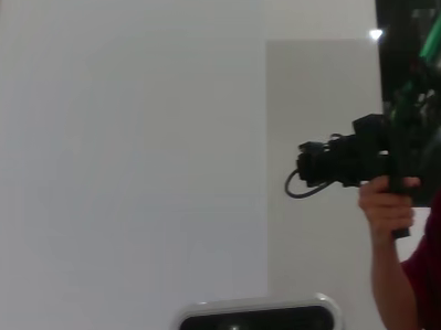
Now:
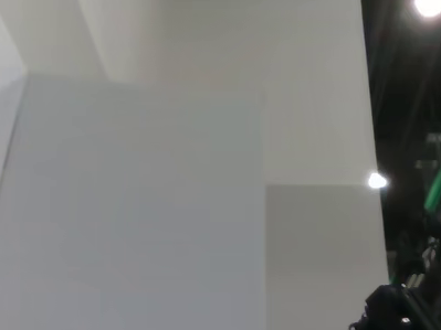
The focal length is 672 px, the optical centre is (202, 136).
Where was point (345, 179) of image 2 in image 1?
[344, 33]
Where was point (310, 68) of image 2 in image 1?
out of view
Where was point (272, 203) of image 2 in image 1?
[269, 59]
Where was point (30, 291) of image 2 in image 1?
[33, 156]
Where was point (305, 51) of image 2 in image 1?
out of view
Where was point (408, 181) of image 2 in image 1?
[404, 30]
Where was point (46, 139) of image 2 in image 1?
[37, 0]
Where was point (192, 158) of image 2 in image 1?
[190, 17]
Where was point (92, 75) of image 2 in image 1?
out of view
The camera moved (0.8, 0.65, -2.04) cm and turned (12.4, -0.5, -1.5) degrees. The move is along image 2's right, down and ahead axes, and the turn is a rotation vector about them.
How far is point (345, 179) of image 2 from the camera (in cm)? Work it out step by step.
In image 1: (344, 33)
Lens distortion: small
Corrected for the turn = (344, 33) rotated by (-12.4, 0.5, 1.5) degrees = (350, 183)
Disparity in x = 350 - 345 = 5 px, too small to triangulate
Estimated depth ≈ 210.3 cm
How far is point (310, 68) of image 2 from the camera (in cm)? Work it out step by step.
In image 1: out of view, so can't triangulate
Estimated depth ≈ 234.5 cm
